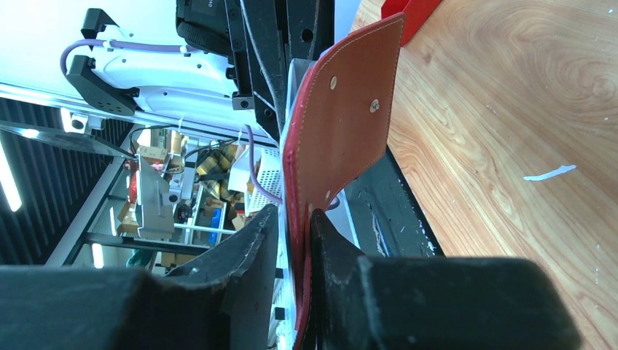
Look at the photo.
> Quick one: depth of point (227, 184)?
112 centimeters
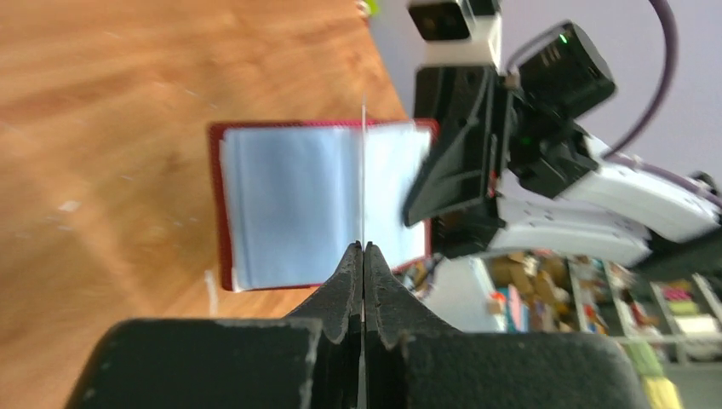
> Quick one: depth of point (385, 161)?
23 centimeters
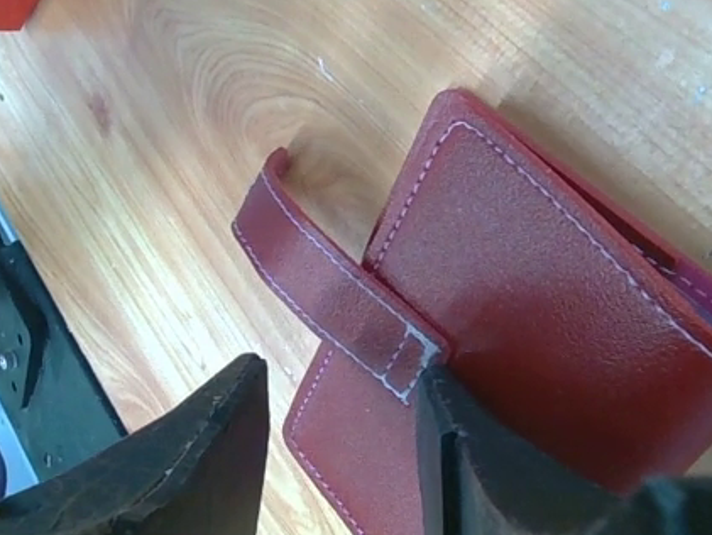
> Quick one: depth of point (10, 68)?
32 centimeters
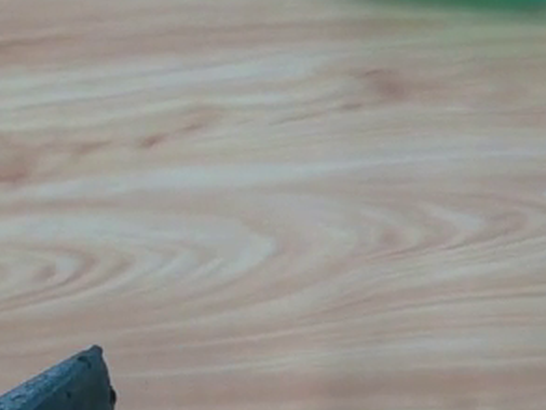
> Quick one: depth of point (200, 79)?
41 centimeters
